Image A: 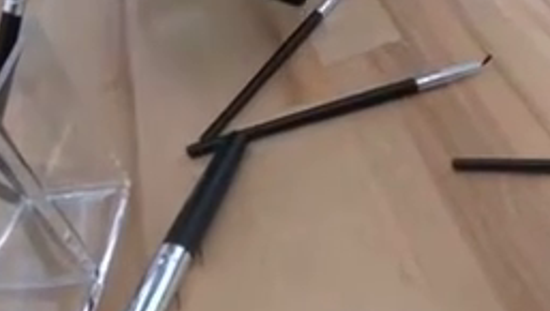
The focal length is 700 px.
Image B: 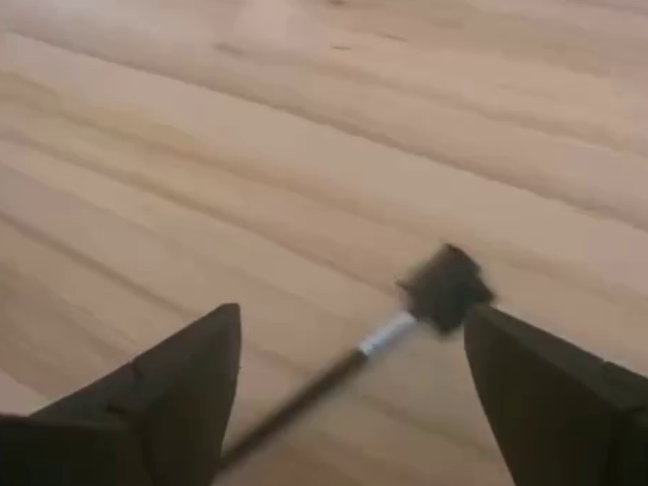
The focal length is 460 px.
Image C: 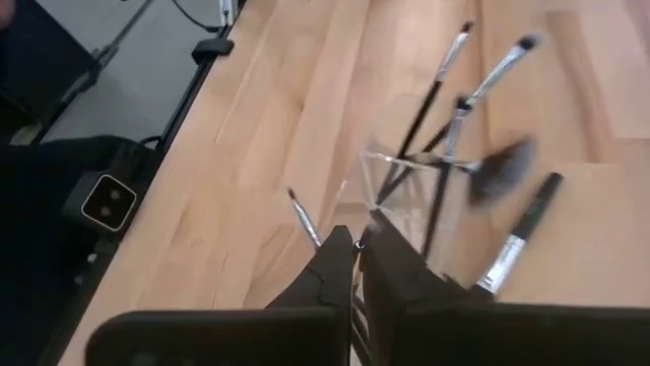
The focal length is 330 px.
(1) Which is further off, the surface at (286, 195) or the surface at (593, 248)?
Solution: the surface at (286, 195)
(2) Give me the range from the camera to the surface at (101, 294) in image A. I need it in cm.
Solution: 26.5 centimeters
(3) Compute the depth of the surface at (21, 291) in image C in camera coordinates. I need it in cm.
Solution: 31.9 centimeters
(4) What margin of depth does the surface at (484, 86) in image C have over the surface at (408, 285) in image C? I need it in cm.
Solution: 24.8 centimeters
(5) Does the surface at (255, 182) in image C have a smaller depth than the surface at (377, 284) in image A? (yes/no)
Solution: no
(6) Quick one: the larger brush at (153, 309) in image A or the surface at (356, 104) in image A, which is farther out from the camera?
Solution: the surface at (356, 104) in image A
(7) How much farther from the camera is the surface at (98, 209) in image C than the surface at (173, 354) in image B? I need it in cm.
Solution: 22.0 centimeters
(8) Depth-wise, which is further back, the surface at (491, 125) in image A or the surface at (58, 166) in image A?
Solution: the surface at (58, 166) in image A
